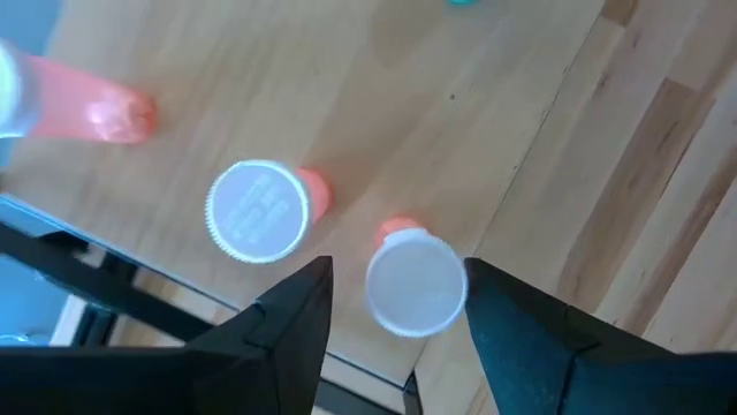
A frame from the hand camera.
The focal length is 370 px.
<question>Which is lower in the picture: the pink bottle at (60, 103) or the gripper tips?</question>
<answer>the gripper tips</answer>
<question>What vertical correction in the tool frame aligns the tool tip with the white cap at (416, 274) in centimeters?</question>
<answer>up 0.7</answer>
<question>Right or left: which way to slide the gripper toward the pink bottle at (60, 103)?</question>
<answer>left</answer>
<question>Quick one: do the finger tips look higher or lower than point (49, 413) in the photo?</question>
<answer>higher</answer>
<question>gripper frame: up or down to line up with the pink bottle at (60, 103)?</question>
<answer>up</answer>
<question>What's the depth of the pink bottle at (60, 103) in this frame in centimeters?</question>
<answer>11.0</answer>
